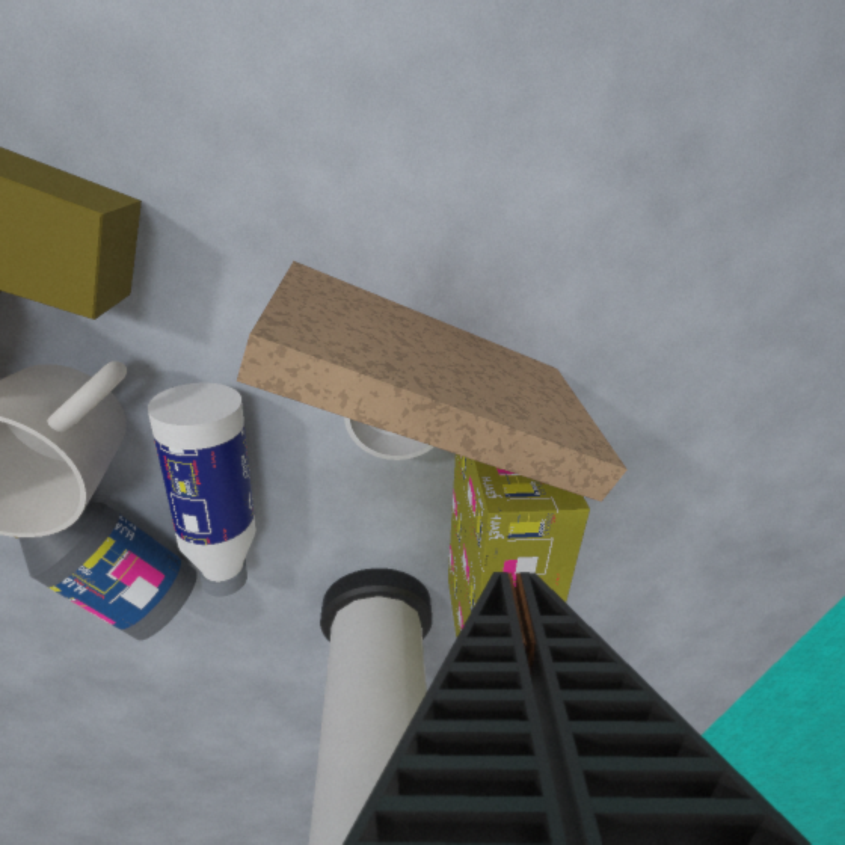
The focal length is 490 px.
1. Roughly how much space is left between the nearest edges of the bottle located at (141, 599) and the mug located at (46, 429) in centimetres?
0.6
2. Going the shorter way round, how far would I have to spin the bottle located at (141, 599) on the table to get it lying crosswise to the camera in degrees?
57
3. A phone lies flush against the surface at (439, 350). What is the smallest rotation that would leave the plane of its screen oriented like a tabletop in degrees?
90
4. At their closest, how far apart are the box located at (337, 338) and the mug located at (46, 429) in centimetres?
8.3
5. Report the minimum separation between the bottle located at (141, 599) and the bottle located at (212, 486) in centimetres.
0.6
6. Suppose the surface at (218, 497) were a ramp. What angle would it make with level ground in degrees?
29
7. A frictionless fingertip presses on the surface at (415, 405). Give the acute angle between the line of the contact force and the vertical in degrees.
2
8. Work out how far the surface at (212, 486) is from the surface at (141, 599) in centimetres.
10.6
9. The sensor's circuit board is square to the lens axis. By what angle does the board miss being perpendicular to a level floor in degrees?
58
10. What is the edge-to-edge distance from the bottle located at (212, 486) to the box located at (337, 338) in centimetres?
6.1
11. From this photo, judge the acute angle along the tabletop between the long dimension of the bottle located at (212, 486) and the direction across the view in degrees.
84
